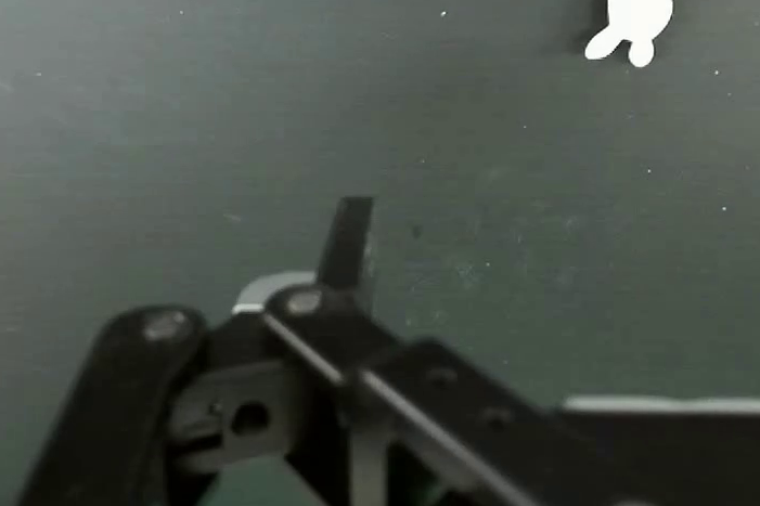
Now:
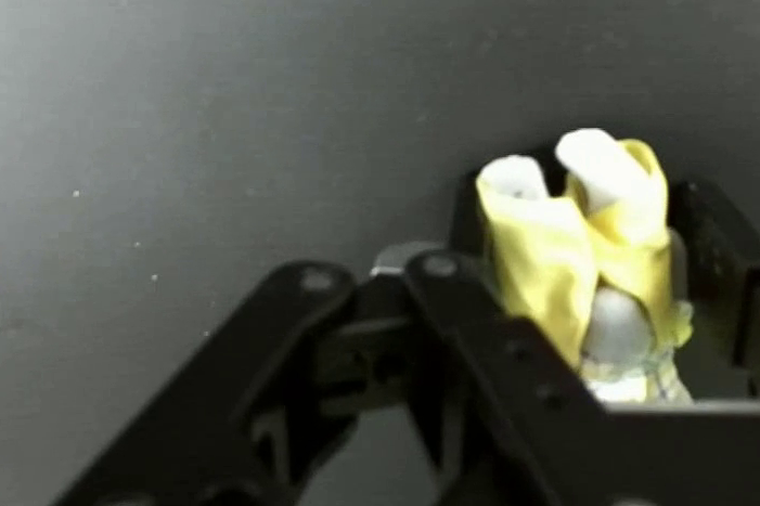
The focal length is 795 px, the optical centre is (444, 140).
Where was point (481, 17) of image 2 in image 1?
out of view
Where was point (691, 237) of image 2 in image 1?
on the gripper
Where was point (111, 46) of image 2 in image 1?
out of view
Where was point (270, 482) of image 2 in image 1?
on the gripper
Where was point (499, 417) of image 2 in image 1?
on the gripper
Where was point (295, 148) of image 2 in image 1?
out of view
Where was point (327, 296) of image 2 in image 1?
on the gripper
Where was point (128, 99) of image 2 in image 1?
out of view
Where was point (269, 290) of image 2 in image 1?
on the gripper
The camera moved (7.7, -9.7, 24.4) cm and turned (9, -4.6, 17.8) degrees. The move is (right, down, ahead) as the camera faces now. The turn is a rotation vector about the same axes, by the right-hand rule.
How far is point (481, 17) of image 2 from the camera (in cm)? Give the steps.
In image 1: out of view, so can't triangulate
Depth by eye ≈ 15.7 cm
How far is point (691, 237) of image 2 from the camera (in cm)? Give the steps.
In image 1: it moves with the camera, so can't triangulate
Depth by eye ≈ 16.2 cm
